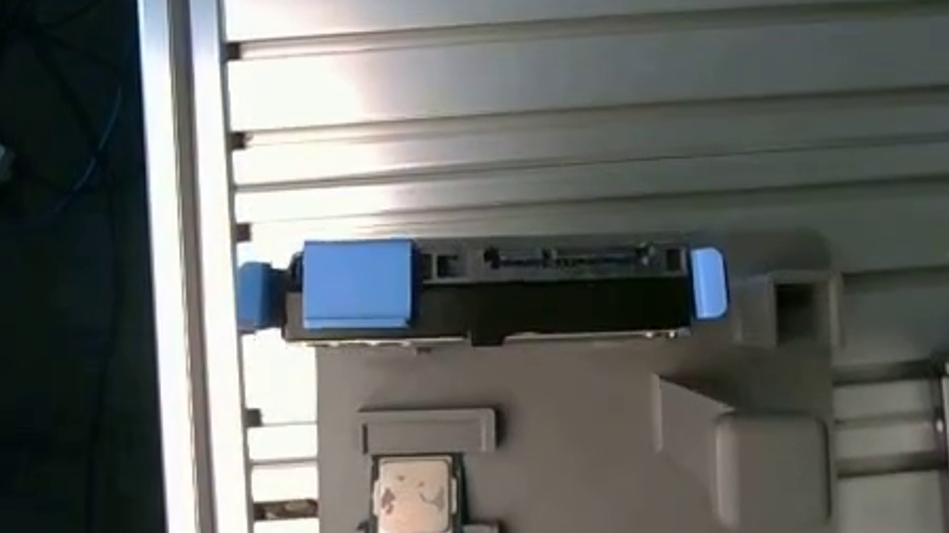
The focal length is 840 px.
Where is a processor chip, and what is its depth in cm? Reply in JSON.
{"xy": [413, 487], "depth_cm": 34.1}
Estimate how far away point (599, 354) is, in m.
0.353
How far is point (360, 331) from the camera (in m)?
0.204
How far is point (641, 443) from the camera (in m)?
0.352
